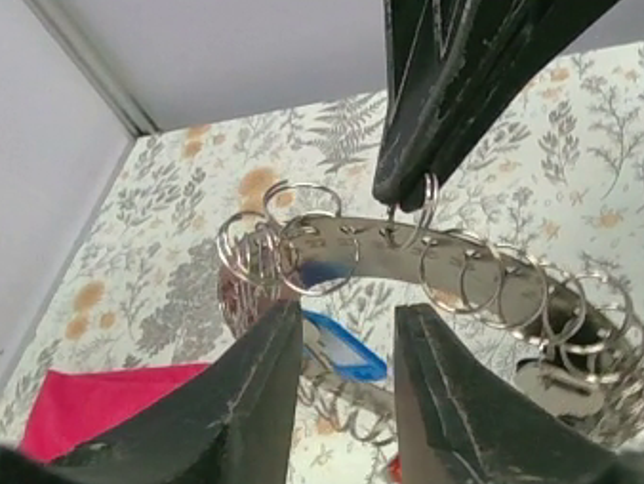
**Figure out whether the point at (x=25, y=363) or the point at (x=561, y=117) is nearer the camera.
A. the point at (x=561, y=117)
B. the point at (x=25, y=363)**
A

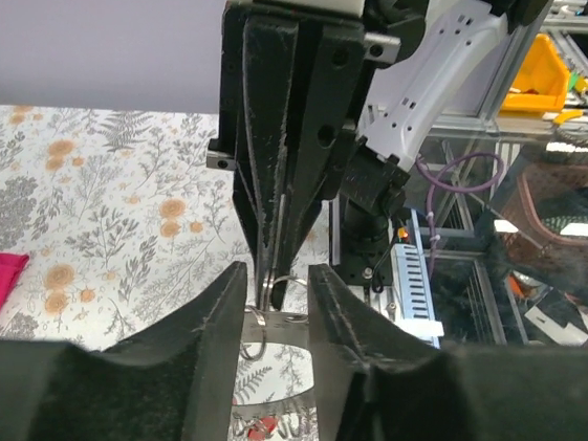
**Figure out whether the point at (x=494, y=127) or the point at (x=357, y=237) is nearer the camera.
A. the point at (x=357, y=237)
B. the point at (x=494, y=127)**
A

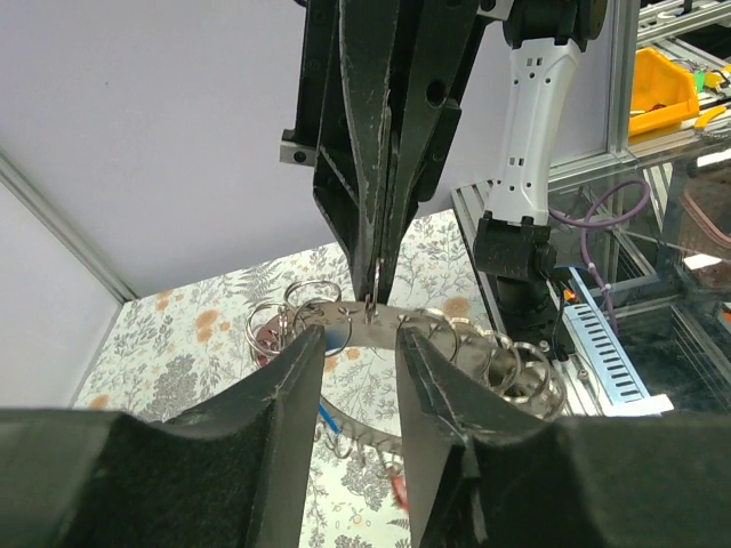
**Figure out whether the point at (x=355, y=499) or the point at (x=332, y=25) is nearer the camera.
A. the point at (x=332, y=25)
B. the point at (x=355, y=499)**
A

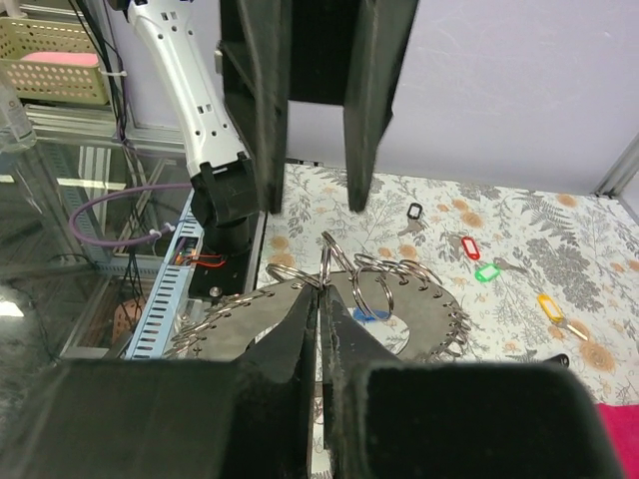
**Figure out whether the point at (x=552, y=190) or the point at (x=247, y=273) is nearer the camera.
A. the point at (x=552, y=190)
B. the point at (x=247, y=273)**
B

